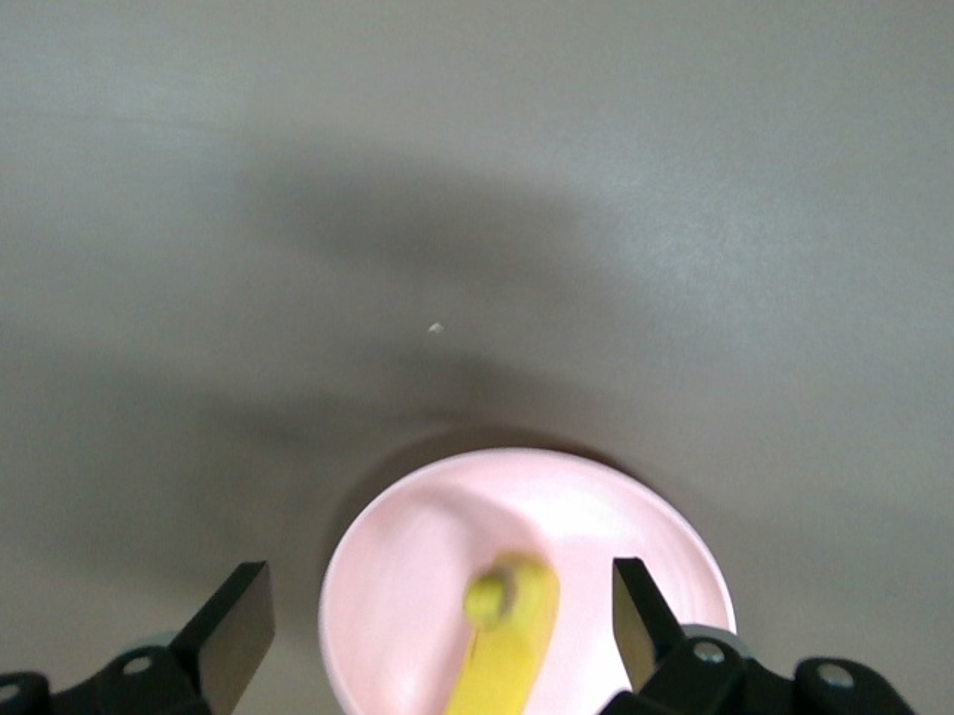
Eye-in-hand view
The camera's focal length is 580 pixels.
Input: How far ahead, along the approach direction, is the pink plate at (392,626) from the gripper fingers? Answer in a sentence.
Output: That'd be 12.5 cm.
Input: For the fingers to point straight at the pink plate at (392,626), how much horizontal and vertical travel is needed? Tell me briefly.
Output: 3.4 cm left and 9.4 cm down.
